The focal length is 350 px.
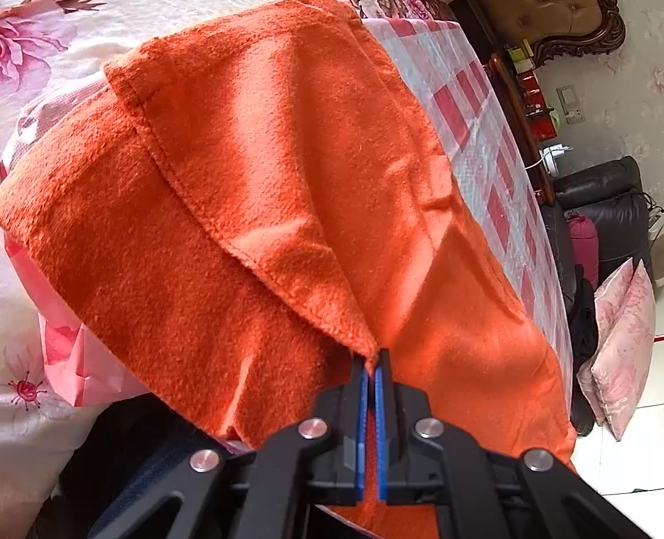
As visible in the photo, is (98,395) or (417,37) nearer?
(98,395)

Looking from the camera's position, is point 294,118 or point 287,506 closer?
point 287,506

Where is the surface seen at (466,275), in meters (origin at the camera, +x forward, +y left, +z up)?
(0.192, -0.077, -0.003)

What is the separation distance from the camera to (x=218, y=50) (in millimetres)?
107

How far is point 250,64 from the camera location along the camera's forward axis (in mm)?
115

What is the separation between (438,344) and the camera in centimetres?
15.8

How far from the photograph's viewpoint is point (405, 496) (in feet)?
0.204

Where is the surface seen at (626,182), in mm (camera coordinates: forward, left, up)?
(1018, -1171, 366)

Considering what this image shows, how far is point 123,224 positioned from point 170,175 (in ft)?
0.066

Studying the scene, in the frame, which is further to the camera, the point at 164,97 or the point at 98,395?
the point at 98,395

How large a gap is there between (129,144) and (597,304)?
4.462ft

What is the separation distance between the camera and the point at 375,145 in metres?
0.159

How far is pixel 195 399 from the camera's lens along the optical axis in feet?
0.287

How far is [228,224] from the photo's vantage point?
0.101m

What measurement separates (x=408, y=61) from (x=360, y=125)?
0.413 ft

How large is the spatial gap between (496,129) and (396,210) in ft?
1.179

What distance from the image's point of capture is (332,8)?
158 mm

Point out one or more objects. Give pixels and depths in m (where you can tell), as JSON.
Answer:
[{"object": "pink pillow", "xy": [624, 338], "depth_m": 0.868}, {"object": "pink-and-white checked sheet", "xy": [482, 140], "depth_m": 0.333}, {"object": "floral bedspread", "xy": [64, 16]}]
